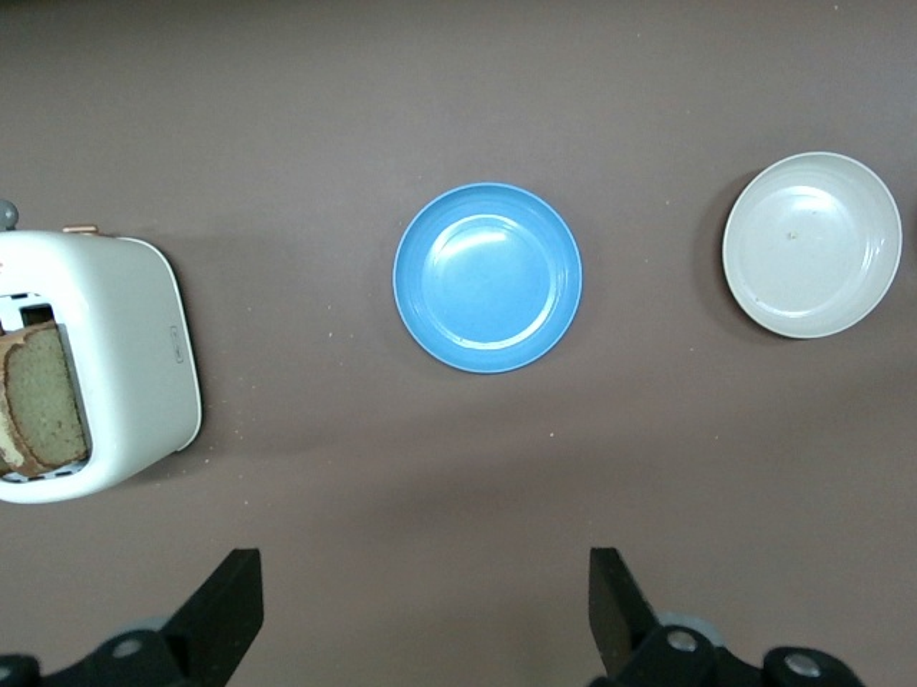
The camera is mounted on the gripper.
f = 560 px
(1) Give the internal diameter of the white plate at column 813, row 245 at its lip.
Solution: About 18.3 centimeters.
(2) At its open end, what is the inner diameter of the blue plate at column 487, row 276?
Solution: About 18.4 centimeters.
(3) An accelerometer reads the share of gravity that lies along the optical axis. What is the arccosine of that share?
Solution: About 7°.
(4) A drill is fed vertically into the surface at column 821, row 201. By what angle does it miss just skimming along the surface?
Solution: About 88°.
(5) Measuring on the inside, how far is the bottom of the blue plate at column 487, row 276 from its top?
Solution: About 1.3 centimeters.
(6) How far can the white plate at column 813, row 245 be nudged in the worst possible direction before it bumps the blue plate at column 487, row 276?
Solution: About 15.7 centimeters.
